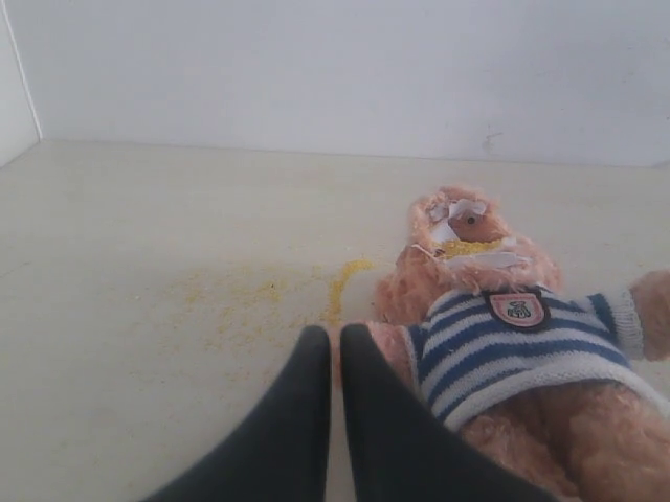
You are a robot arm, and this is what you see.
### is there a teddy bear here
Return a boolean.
true

